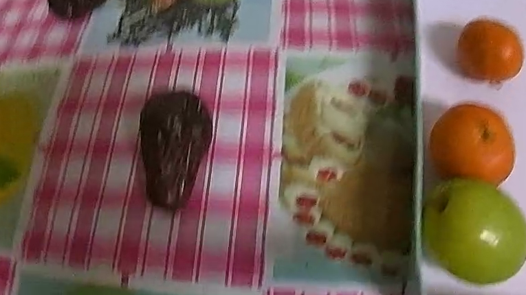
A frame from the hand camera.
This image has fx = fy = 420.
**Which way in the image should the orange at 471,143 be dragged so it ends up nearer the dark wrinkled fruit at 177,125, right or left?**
Left.

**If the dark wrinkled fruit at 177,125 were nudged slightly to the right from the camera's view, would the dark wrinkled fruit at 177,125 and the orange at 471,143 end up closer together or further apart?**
Closer together.

